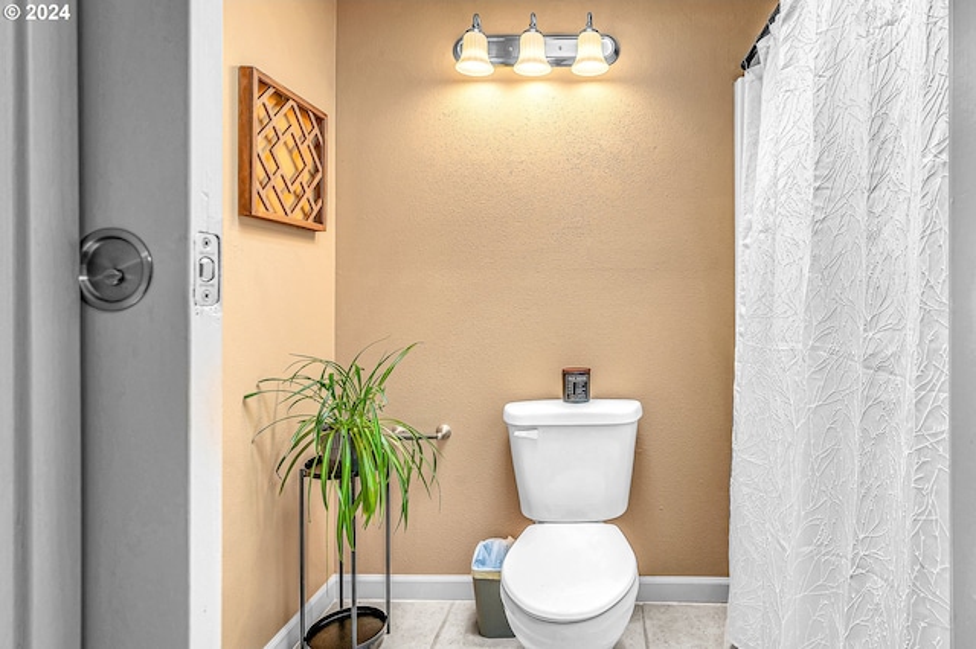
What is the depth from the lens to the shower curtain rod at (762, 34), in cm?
215.2
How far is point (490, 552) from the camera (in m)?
2.314
